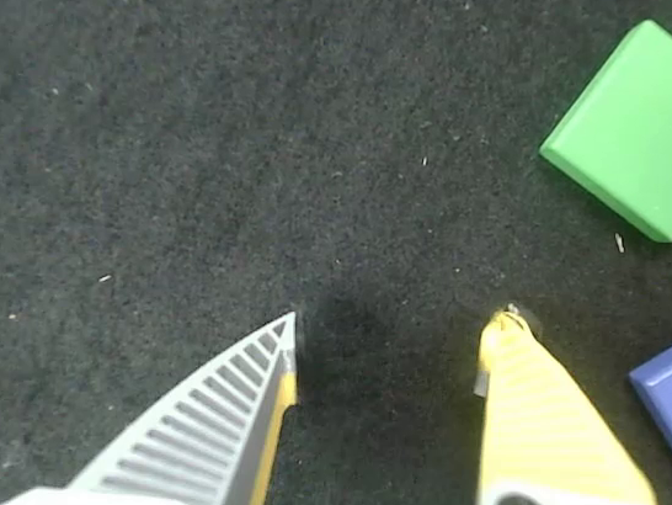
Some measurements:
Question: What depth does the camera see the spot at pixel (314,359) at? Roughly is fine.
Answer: Roughly 0.13 m.

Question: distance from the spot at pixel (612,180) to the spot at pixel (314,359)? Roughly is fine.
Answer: Roughly 0.08 m.

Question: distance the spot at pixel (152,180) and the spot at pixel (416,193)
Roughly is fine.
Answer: Roughly 0.06 m.

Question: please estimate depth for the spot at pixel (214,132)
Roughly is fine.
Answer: Roughly 0.13 m.

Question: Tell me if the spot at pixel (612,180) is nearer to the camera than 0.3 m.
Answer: Yes.

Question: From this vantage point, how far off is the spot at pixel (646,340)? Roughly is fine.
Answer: Roughly 0.13 m.

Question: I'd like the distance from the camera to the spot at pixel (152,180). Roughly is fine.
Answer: Roughly 0.13 m.

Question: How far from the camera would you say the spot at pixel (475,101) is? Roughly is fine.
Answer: Roughly 0.13 m.

